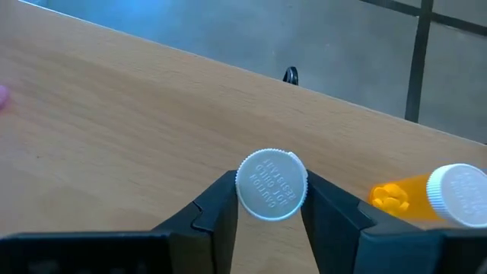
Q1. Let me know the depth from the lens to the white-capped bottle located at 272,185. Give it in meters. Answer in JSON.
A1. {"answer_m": 0.092}

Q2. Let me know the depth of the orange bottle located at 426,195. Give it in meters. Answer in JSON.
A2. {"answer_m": 0.111}

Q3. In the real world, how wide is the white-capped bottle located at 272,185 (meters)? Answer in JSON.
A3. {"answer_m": 0.027}

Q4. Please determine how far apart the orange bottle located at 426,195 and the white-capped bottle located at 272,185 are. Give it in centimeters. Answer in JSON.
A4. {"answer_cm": 7.5}

